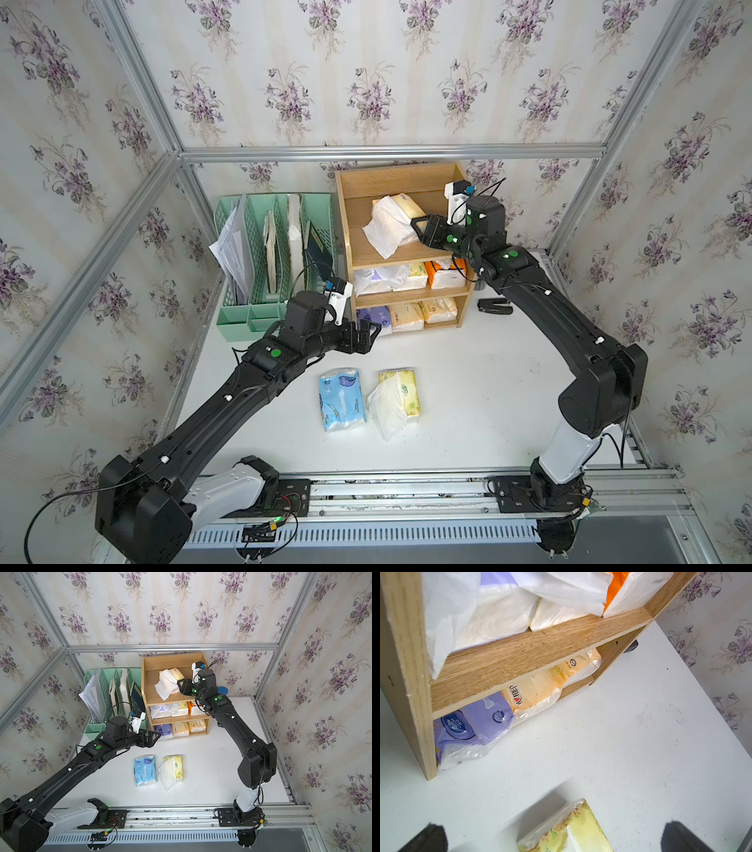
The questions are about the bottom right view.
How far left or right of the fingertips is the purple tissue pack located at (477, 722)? Compared with the fingertips, the purple tissue pack located at (477, 722) sits off to the side by 9.1 cm to the left.
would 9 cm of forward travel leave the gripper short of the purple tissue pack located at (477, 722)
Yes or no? Yes.
